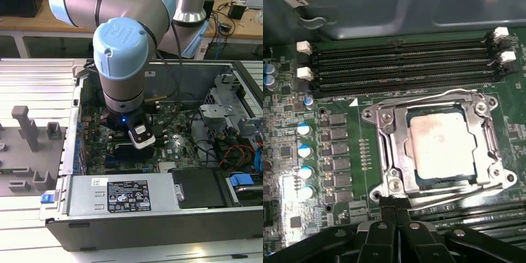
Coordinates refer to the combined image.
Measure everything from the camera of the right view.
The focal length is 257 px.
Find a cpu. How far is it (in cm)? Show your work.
Location: (441, 147)
Endpoints: (440, 113), (447, 176)
Apparent size = √((447 - 440)² + (176 - 113)²) = 63 px
True size ≈ 4.4 cm
Depth = focal length × true size / apparent size = 257 × 4.4 / 63 = 17.9 cm
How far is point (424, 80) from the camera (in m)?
0.20
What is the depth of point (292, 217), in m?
0.17
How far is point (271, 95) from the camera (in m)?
0.19
